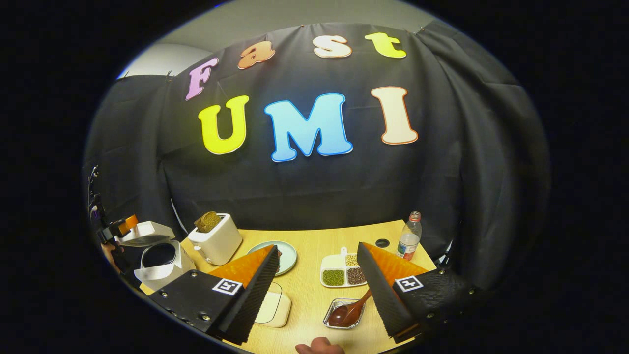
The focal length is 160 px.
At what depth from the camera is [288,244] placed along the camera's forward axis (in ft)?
2.12

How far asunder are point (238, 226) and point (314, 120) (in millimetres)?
796

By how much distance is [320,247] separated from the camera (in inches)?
25.08

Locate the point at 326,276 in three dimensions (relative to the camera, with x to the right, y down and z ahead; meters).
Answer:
(0.039, 0.371, 0.456)

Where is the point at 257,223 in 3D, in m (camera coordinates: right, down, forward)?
(-0.327, 0.272, 0.827)

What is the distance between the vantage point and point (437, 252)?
71.9cm

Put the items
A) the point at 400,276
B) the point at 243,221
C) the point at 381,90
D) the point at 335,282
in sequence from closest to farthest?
1. the point at 400,276
2. the point at 335,282
3. the point at 381,90
4. the point at 243,221

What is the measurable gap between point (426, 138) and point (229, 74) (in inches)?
46.72

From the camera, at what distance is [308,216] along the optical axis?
791mm

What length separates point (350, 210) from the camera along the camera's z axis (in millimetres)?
765

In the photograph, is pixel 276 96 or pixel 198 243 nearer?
pixel 198 243

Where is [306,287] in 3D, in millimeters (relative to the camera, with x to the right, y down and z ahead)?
(-30, 409, 423)

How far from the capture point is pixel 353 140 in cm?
69.3

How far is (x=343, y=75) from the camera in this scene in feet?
2.05

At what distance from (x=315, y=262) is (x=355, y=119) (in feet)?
2.36

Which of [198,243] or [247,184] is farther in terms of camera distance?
[247,184]

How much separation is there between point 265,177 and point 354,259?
58.2cm

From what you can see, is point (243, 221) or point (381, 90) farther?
point (243, 221)

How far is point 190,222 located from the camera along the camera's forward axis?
0.88 metres

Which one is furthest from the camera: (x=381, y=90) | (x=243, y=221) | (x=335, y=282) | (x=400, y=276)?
(x=243, y=221)

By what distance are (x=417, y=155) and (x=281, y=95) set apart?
2.509ft

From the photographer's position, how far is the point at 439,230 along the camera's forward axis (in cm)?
70.7

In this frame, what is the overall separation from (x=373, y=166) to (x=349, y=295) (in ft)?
2.01
